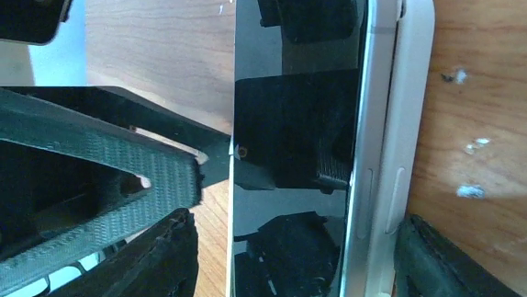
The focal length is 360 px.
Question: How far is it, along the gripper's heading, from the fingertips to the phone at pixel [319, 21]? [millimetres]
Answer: 17 millimetres

